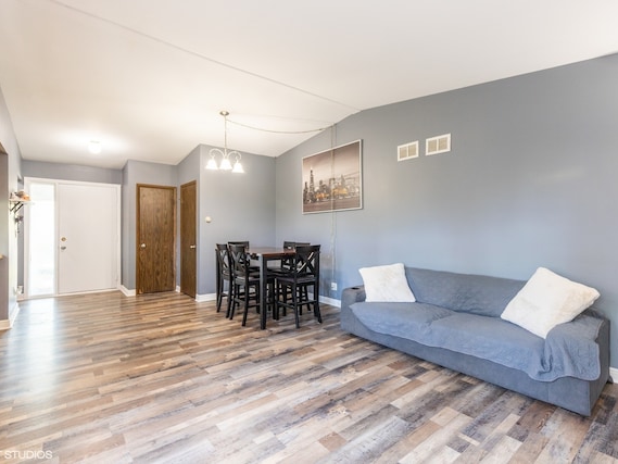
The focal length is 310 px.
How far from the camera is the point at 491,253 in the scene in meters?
3.15

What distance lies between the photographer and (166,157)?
580 cm

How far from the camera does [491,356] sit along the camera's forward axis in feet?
7.83

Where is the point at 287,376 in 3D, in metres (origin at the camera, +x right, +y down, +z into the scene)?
(-0.18, 1.20, 2.61)

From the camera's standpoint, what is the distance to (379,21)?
90.7 inches

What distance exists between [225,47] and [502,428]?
348 cm

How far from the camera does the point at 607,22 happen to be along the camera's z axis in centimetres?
210

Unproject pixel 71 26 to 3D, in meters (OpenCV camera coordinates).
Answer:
(-1.84, -1.59, 2.44)

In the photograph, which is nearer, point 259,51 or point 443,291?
point 259,51

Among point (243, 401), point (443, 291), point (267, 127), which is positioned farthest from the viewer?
point (267, 127)

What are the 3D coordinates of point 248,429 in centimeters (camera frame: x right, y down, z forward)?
(-37, 121, 192)

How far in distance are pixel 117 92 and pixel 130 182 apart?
2.69 metres

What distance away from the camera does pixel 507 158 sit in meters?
3.02

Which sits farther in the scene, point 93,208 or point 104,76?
point 93,208

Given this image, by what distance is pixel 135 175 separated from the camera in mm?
5846

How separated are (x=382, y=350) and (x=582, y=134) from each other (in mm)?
2595

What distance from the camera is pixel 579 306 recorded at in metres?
2.35

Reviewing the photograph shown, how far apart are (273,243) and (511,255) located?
4.11m

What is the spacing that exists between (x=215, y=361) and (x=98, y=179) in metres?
5.15

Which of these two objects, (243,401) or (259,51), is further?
(259,51)

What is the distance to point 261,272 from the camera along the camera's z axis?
387 cm

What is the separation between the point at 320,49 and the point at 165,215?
4.77 metres

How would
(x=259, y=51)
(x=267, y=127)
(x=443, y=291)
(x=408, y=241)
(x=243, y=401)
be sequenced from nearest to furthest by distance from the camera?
(x=243, y=401)
(x=259, y=51)
(x=443, y=291)
(x=408, y=241)
(x=267, y=127)
